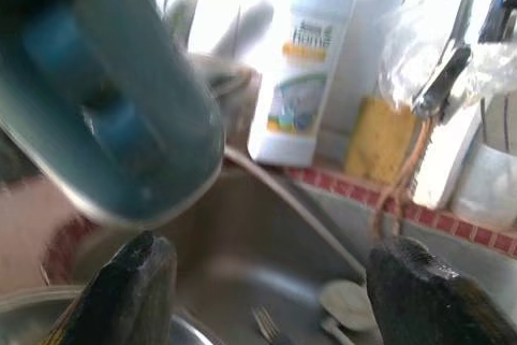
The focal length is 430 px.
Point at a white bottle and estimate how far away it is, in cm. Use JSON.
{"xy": [313, 12], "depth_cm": 43.4}
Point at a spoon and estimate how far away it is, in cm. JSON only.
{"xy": [343, 299], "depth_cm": 50.9}
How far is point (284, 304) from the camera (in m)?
0.532
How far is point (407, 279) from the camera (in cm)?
8.3
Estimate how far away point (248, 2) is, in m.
0.555
